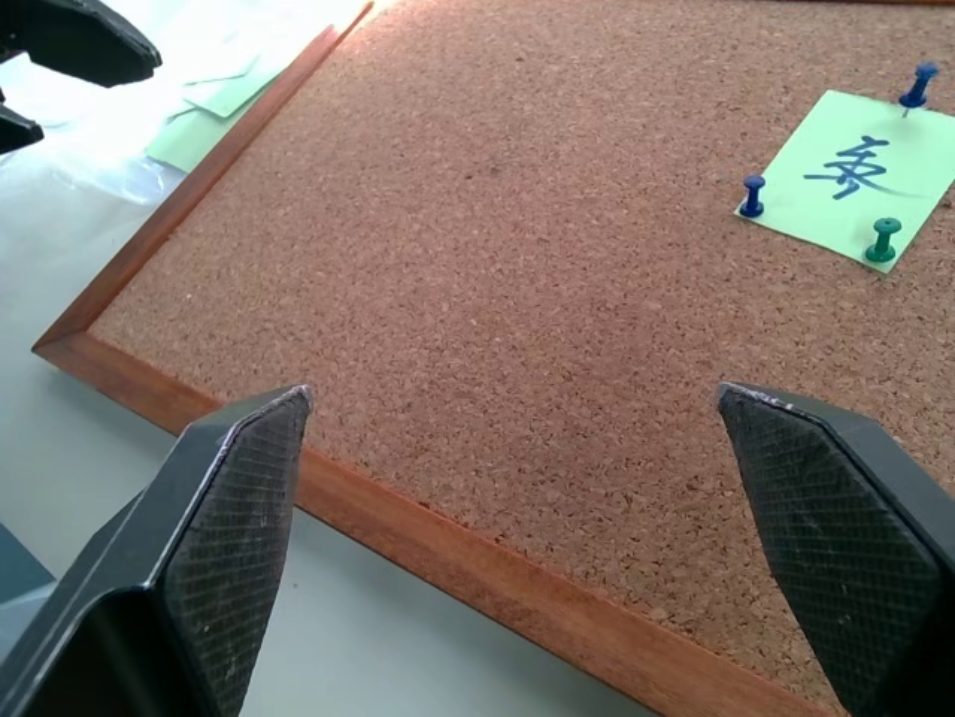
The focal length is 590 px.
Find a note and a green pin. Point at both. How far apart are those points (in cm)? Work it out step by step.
Note: pixel (860, 163), depth ≈ 19.9 cm
Green pin: pixel (881, 253), depth ≈ 17.8 cm
Offset across the image ≈ 3.6 cm
Depth offset = 19.9 − 17.8 = 2.1 cm
Distance = √(offset across the image² + depth offset²) = √(3.6² + 2.1²) = 4.2 cm
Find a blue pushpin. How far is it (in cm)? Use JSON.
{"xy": [754, 182], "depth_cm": 19.2}
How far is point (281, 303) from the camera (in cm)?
23.7
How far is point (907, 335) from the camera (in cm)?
16.6
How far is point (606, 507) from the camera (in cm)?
16.4
